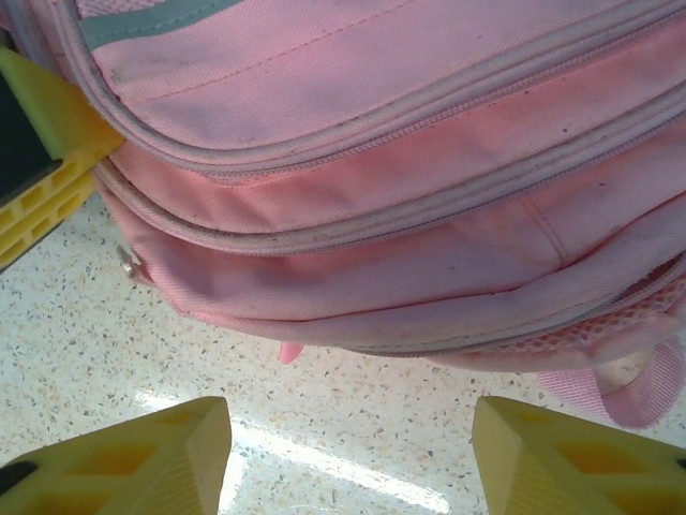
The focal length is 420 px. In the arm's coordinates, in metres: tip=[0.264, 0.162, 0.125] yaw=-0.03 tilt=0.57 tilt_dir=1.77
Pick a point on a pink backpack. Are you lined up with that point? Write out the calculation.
Pink backpack: at (444, 181)
Going straight down, the gripper lands at: (382, 353)
Gap right in the picture ≈ 0.025 m
Gap up in the picture ≈ 0.063 m
Picture right, in the arm's axes = (cos(yaw), sin(yaw)) = (cos(-0.03), sin(-0.03)) = (1.000, -0.030)
Picture up, in the arm's axes = (-sin(yaw), cos(yaw)) = (0.030, 1.000)
Move = gap right * picture right + gap up * picture up = 0.025 * (1.000, -0.030) + 0.063 * (0.030, 1.000) = (0.027, 0.062) m
Goal = tip + move = (0.264, 0.162) + (0.027, 0.062) = (0.291, 0.224) m
Length of the move = sqrt(0.027^2 + 0.062^2) = 0.068 m
Lined up (within 0.02 m)? 0.068 >= 0.02, so no
